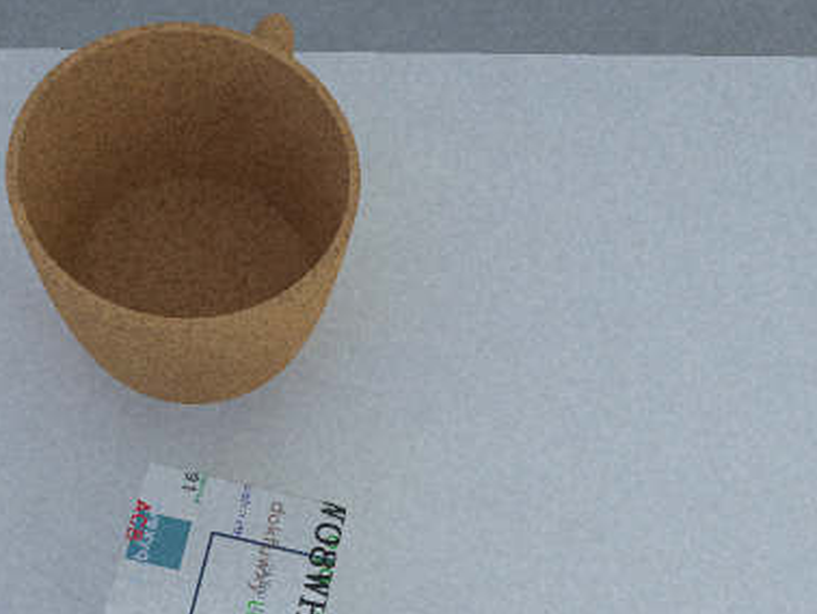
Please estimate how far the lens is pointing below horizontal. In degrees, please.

65°

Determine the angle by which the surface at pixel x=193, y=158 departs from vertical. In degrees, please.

6°

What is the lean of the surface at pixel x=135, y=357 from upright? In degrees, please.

2°

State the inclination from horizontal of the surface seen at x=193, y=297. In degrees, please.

0°

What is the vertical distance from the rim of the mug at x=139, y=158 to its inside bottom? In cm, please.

7.9 centimetres

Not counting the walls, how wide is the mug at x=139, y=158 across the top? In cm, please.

9.3 centimetres

